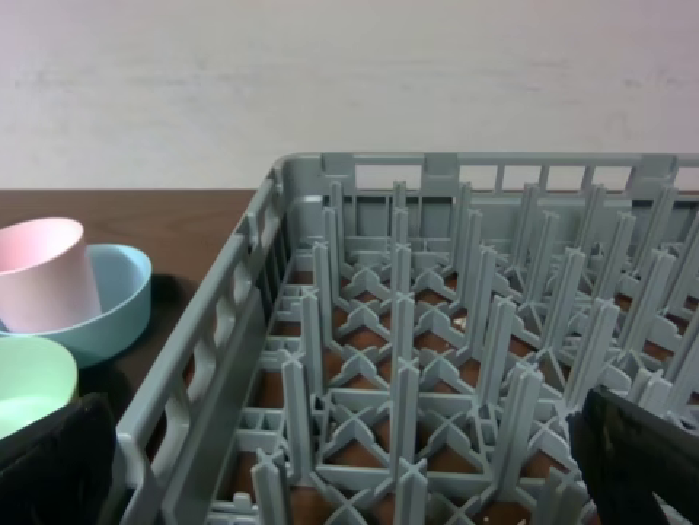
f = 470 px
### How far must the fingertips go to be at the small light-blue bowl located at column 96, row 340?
294 mm

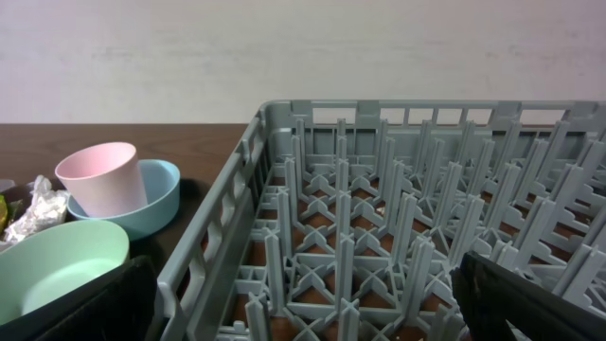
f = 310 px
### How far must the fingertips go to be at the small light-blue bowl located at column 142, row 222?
294 mm

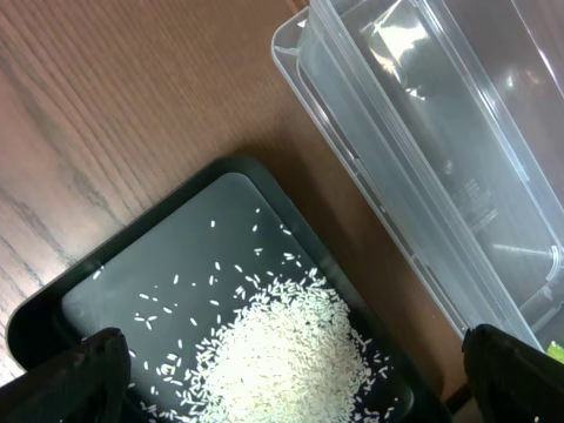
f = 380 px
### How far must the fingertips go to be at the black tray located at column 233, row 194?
200 mm

